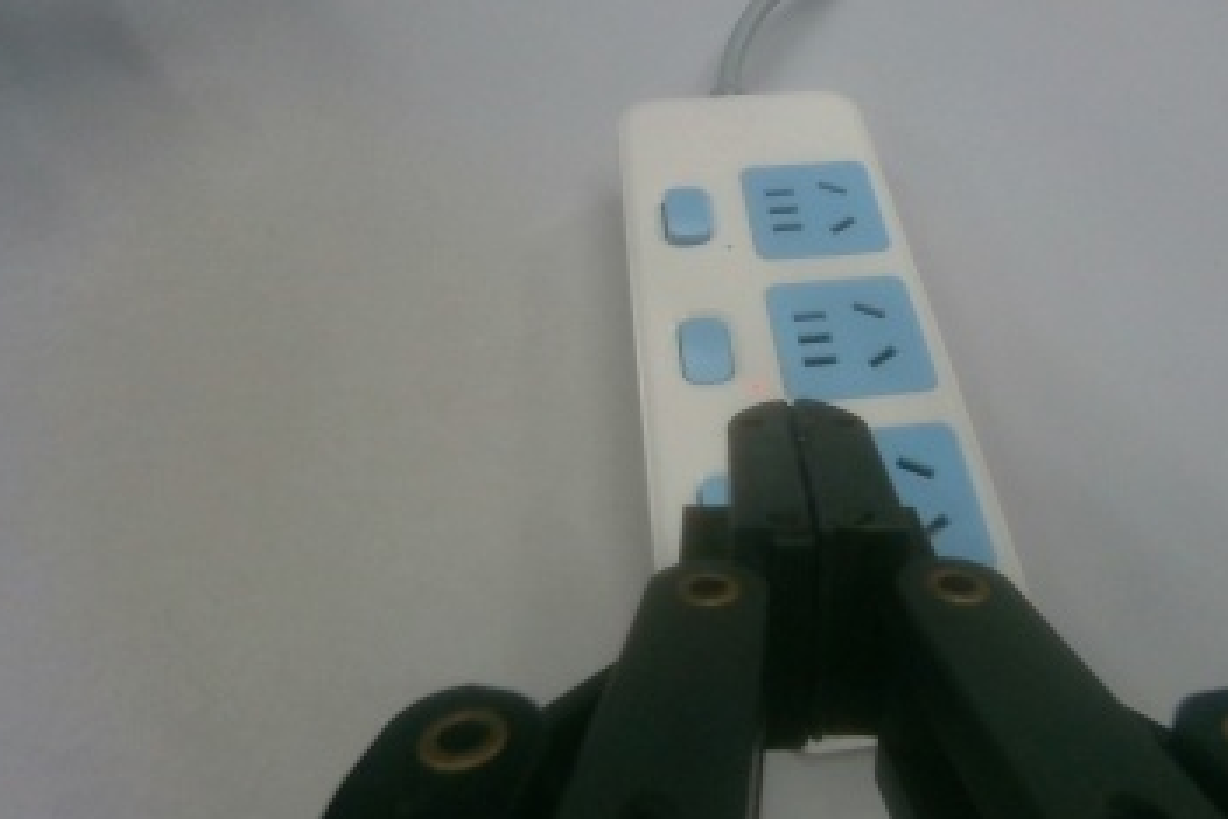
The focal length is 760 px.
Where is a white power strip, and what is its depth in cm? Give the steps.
Location: (778, 295)
Opposite edges: (637, 360), (940, 333)
Apparent size = sqrt((940 - 637)^2 + (360 - 333)^2) = 304 px
True size ≈ 7.1 cm
Depth = focal length * true size / apparent size = 760 * 7.1 / 304 = 17.8 cm
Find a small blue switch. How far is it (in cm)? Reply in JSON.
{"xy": [683, 201], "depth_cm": 19.7}
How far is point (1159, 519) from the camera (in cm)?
18.7
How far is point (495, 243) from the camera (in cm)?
22.9
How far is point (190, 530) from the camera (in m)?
0.178
